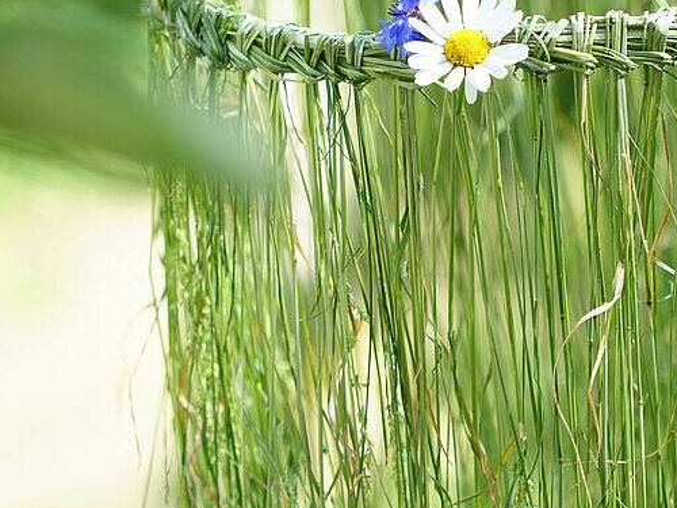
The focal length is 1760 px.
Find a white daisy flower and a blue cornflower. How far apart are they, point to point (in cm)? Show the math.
White daisy flower: pixel (465, 39), depth ~ 60.6 cm
Blue cornflower: pixel (408, 7), depth ~ 64.2 cm
Offset in the image plane ~ 2.6 cm
Depth offset = 64.2 - 60.6 = 3.6 cm
Distance = sqrt(offset in the image plane**2 + depth offset**2) = sqrt(2.6**2 + 3.6**2) = 4.4 cm
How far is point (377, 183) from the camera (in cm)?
65.7
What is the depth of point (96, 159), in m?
0.34
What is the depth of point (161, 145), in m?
0.34
